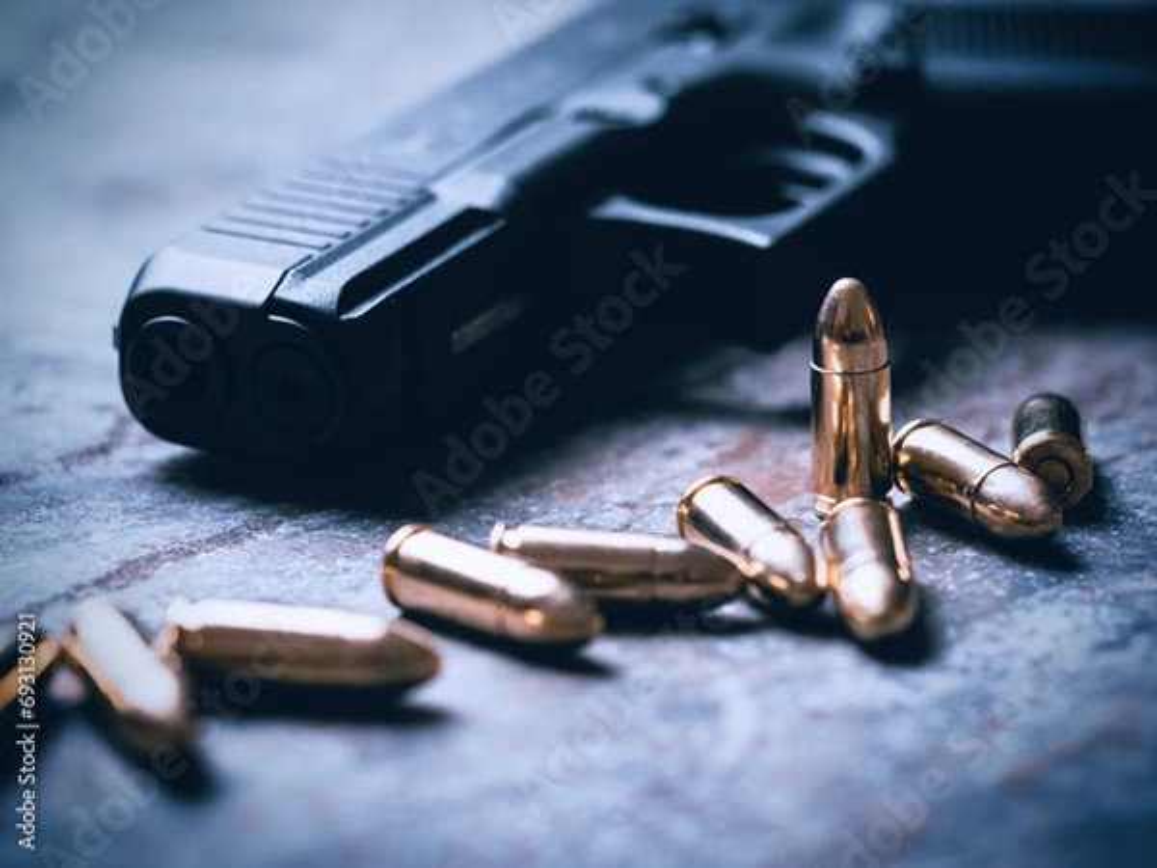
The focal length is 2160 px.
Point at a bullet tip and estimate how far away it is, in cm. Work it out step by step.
Location: (849, 330)
Edges: (845, 278), (851, 371)
Size in the image = sqrt((851 - 845)**2 + (371 - 278)**2) = 93 px
True size ~ 1.1 cm
Depth = focal length * true size / size in the image = 2160 * 1.1 / 93 = 25.5 cm
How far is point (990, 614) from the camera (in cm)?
22.9
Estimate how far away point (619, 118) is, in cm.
28.9
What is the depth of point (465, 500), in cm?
25.7
